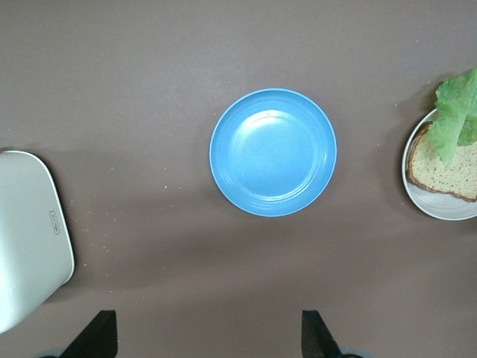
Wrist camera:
Input: how much distance between gripper fingers and the white toaster at <21, 259>
Reply in plain English.
Output: Around 34.4 centimetres to the white toaster at <21, 259>.
Input: How far am I from the blue plate at <273, 147>, measured at the fingertips? Reply in plain English.
Output: About 37.4 centimetres.
